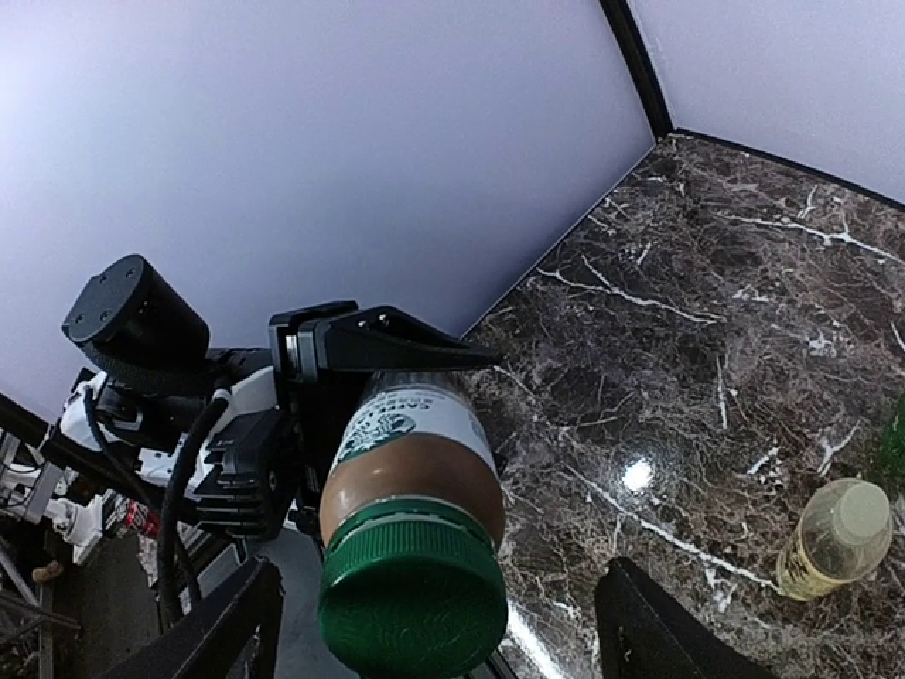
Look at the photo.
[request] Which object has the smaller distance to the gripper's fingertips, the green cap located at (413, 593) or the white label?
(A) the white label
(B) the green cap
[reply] B
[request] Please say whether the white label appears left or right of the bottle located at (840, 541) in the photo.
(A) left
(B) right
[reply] A
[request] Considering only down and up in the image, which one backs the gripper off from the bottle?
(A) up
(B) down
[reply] A
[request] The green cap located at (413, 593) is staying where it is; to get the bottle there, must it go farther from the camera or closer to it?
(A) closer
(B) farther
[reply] A
